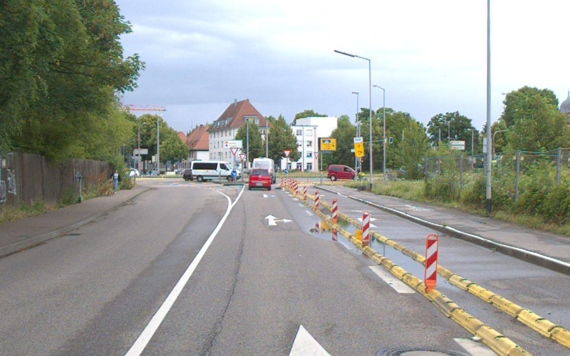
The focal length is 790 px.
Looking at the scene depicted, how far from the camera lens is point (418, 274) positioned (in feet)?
35.5

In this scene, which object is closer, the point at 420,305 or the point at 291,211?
the point at 420,305

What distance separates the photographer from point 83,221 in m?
22.8

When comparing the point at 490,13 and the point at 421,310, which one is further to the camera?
the point at 490,13

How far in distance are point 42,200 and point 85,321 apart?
68.7 ft

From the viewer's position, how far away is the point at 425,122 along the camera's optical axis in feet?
254

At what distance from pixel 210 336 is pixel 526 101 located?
39.0 metres

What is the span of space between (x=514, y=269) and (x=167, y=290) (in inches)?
224

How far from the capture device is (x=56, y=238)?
1697 centimetres

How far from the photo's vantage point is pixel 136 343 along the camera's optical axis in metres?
6.76

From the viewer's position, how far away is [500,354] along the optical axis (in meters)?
6.47

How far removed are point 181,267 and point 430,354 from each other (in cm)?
602

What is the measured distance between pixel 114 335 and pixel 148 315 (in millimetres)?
940

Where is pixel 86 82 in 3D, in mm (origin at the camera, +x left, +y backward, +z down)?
(6018, -23891, -2747)

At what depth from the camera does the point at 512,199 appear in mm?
24937

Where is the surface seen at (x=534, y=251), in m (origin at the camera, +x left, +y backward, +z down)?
(-4.67, -14.91, 1.31)

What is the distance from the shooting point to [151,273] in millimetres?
11259

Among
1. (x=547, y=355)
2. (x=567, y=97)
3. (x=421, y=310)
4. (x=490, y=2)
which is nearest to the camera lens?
(x=547, y=355)

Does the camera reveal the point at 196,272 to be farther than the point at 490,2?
No

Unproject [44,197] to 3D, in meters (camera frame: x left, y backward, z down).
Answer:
(8.55, -27.93, 0.65)

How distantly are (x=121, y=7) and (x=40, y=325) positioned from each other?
19.6 meters

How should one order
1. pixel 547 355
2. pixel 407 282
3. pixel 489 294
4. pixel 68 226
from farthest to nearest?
pixel 68 226 → pixel 407 282 → pixel 489 294 → pixel 547 355

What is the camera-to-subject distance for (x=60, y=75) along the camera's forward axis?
27.6 m
